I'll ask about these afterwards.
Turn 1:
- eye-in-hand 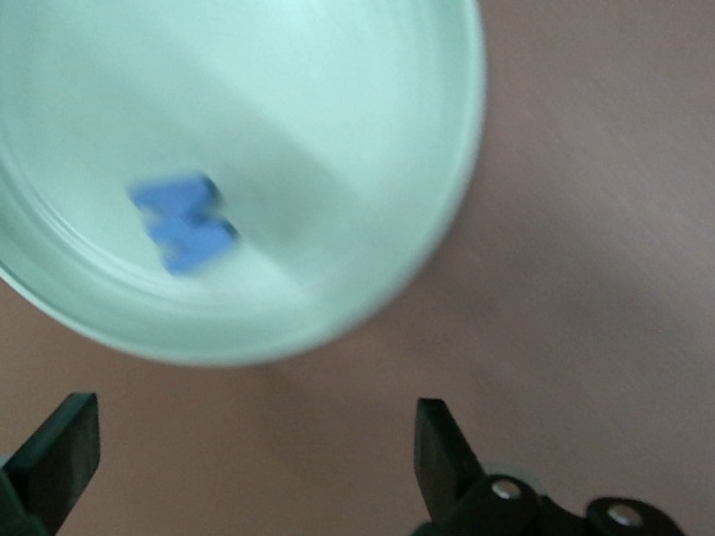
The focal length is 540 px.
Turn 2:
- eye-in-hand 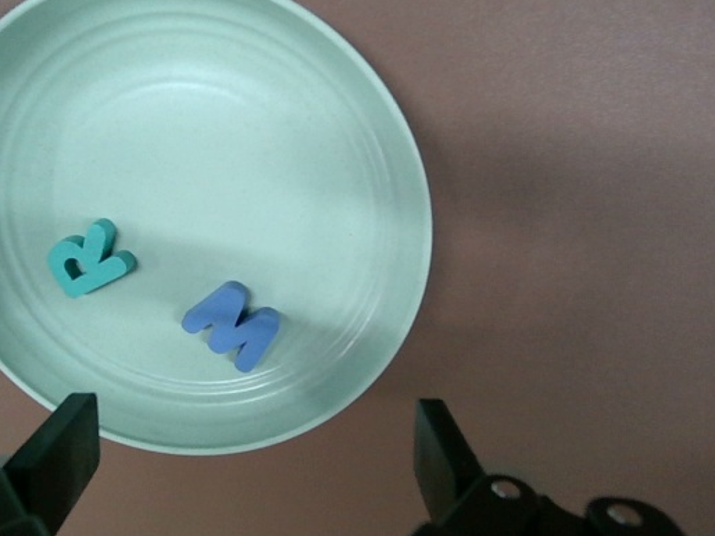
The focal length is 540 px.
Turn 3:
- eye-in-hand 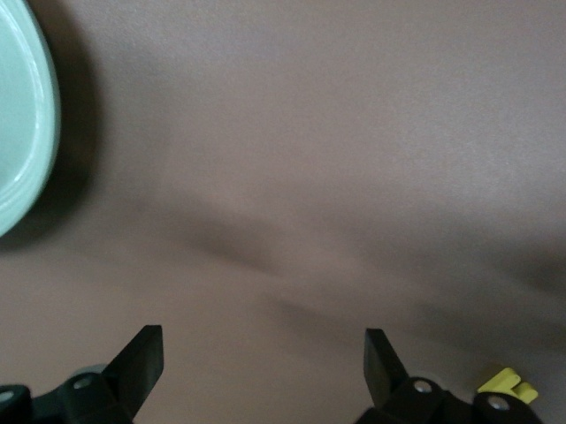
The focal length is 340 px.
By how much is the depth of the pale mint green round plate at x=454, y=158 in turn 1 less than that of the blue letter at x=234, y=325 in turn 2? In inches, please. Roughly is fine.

3 inches.

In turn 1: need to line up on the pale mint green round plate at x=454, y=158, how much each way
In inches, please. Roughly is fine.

Right: 2 inches / up: 3 inches.

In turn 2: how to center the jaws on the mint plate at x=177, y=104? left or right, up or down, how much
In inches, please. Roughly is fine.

Left: 1 inch / up: 4 inches.

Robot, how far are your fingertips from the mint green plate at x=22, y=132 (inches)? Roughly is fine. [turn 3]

About 7 inches.

